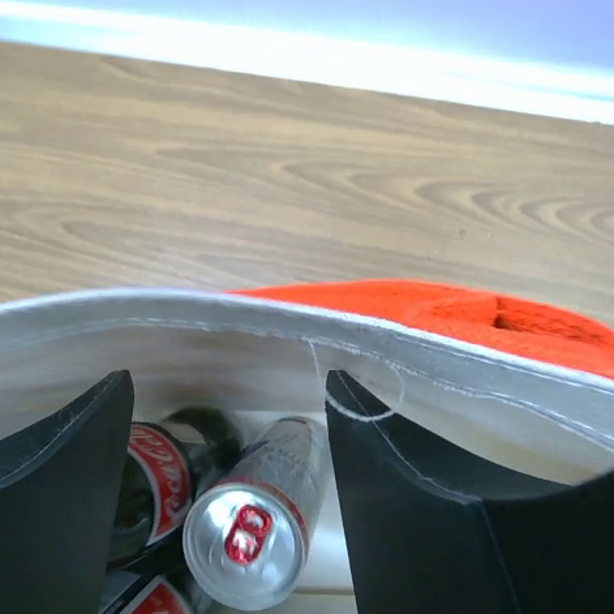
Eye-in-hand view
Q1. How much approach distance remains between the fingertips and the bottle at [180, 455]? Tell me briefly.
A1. The along-axis distance from the fingertips to the bottle at [180, 455] works out to 0.9 in.

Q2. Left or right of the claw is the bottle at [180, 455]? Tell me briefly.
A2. Relative to my fingers, the bottle at [180, 455] is on my left.

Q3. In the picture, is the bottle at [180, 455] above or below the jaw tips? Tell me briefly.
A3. In the picture, the bottle at [180, 455] is below the jaw tips.

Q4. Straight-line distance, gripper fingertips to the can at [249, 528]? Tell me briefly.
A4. From the fingertips, the distance to the can at [249, 528] comes to 3.0 in.

